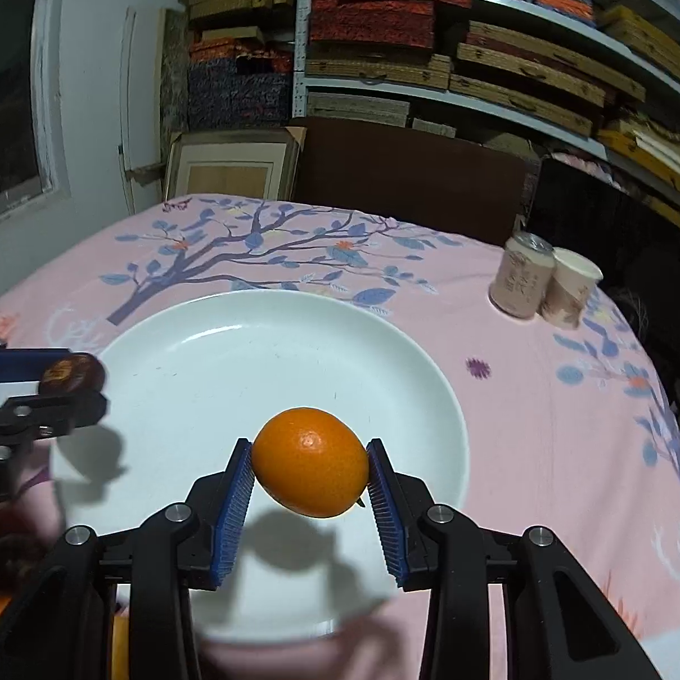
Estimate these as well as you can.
**Question:** Set the gripper width for the small orange seen at (x=310, y=460): how wide is it in cm? Reply in plain English.
**Answer:** To grasp the small orange seen at (x=310, y=460), the gripper must open about 3.8 centimetres.

**Question:** I want to know how far the white plate seen at (x=197, y=377) is from the camera. Use cm. Reply in plain English.
**Answer:** The distance from the camera to the white plate seen at (x=197, y=377) is 25.1 centimetres.

**Question:** how far apart the white plate seen at (x=197, y=377) and the paper cup seen at (x=576, y=275)
Use cm. Reply in plain English.
**Answer:** Measured point to point, the white plate seen at (x=197, y=377) and the paper cup seen at (x=576, y=275) are 40.6 centimetres apart.

**Question:** Order the paper cup seen at (x=576, y=275) and the small orange seen at (x=310, y=460) by distance to the camera: which is closest? Reply in plain English.
**Answer:** For the paper cup seen at (x=576, y=275) versus the small orange seen at (x=310, y=460), closer to the camera is the small orange.

